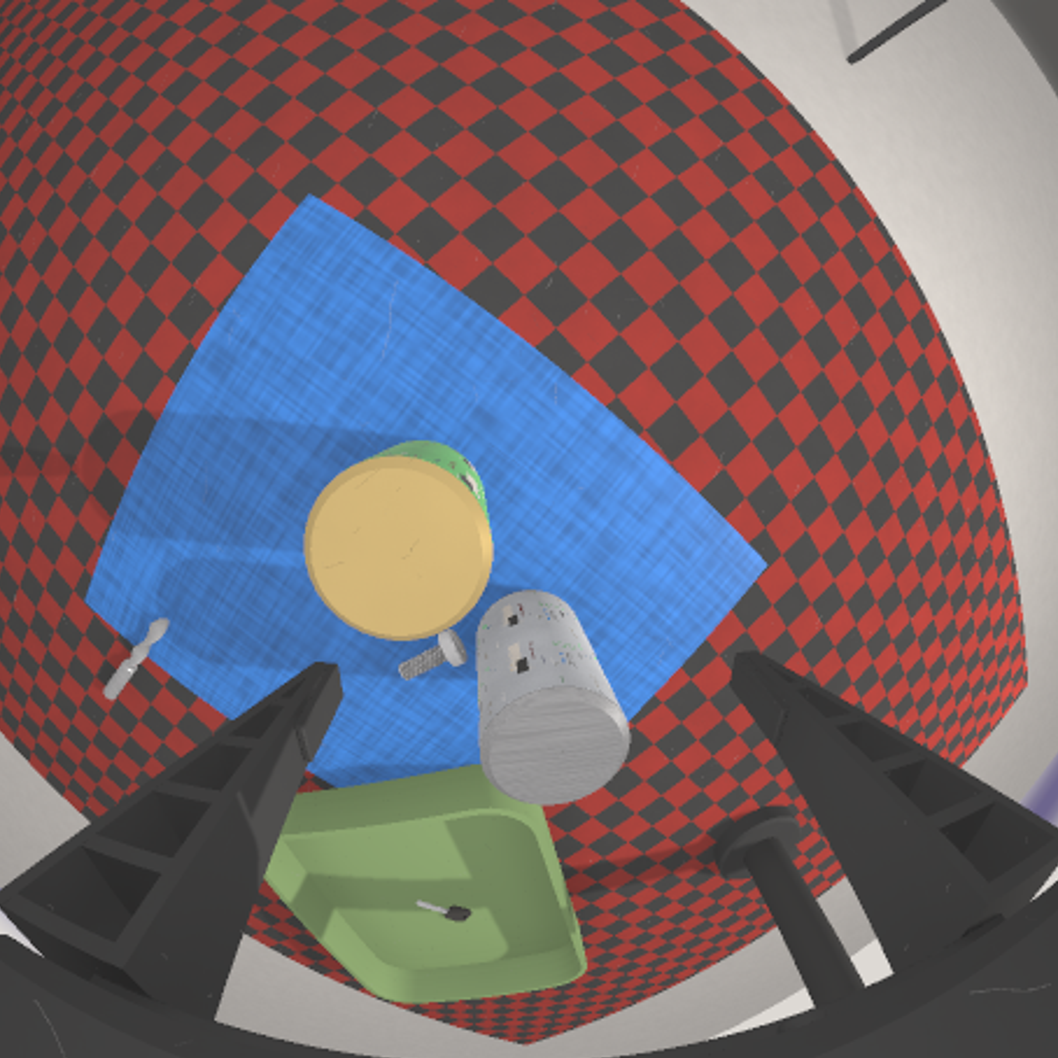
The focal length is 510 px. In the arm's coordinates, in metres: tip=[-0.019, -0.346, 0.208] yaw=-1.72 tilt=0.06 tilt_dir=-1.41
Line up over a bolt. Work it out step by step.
Bolt: at (436, 656)
Where the gripper would land: (501, 525)
Offset right in the image ≈ -0.042 m
Offset up in the image ≈ -0.076 m
Image right, in the arm's axes = (cos(yaw), sin(yaw)) = (cos(-1.72), sin(-1.72)) = (-0.149, -0.989)
Image up, in the arm's axes = (-sin(yaw), cos(yaw)) = (0.989, -0.149)
Move = offset right * image right + offset up * image up = -0.042 * (-0.149, -0.989) + (-0.076) * (0.989, -0.149) = (-0.069, 0.053) m
Target = tip + move = (-0.019, -0.346) + (-0.069, 0.053) = (-0.088, -0.293) m
Length of the move = sqrt((-0.069)^2 + 0.053^2) = 0.087 m
Lined up before the move (within 0.02 m)? 0.087 >= 0.02, so no
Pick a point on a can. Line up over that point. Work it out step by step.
Can: at (544, 702)
Where the gripper would land: (501, 525)
Offset right in the image ≈ 0.009 m
Offset up in the image ≈ -0.044 m
Image right, in the arm's axes = (cos(yaw), sin(yaw)) = (cos(-1.72), sin(-1.72)) = (-0.149, -0.989)
Image up, in the arm's axes = (-sin(yaw), cos(yaw)) = (0.989, -0.149)
Move = offset right * image right + offset up * image up = 0.009 * (-0.149, -0.989) + (-0.044) * (0.989, -0.149) = (-0.045, -0.002) m
Target = tip + move = (-0.019, -0.346) + (-0.045, -0.002) = (-0.064, -0.348) m
Length of the move = sqrt((-0.045)^2 + (-0.002)^2) = 0.045 m
Lined up before the move (within 0.02 m)? 0.045 >= 0.02, so no
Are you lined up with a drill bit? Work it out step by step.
Drill bit: at (136, 658)
Where the gripper would land: (501, 525)
Offset right in the image ≈ -0.271 m
Offset up in the image ≈ -0.085 m
Image right, in the arm's axes = (cos(yaw), sin(yaw)) = (cos(-1.72), sin(-1.72)) = (-0.149, -0.989)
Image up, in the arm's axes = (-sin(yaw), cos(yaw)) = (0.989, -0.149)
Move = offset right * image right + offset up * image up = -0.271 * (-0.149, -0.989) + (-0.085) * (0.989, -0.149) = (-0.044, 0.281) m
Target = tip + move = (-0.019, -0.346) + (-0.044, 0.281) = (-0.063, -0.065) m
Length of the move = sqrt((-0.044)^2 + 0.281^2) = 0.284 m
Lined up (within 0.02 m)? 0.284 >= 0.02, so no
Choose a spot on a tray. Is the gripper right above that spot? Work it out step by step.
Tray: at (434, 870)
Where the gripper would land: (501, 525)
Offset right in the image ≈ -0.063 m
Offset up in the image ≈ -0.300 m
Image right, in the arm's axes = (cos(yaw), sin(yaw)) = (cos(-1.72), sin(-1.72)) = (-0.149, -0.989)
Image up, in the arm's axes = (-sin(yaw), cos(yaw)) = (0.989, -0.149)
Move = offset right * image right + offset up * image up = -0.063 * (-0.149, -0.989) + (-0.300) * (0.989, -0.149) = (-0.287, 0.107) m
Target = tip + move = (-0.019, -0.346) + (-0.287, 0.107) = (-0.306, -0.239) m
Length of the move = sqrt((-0.287)^2 + 0.107^2) = 0.306 m
Lined up (within 0.02 m)? 0.306 >= 0.02, so no
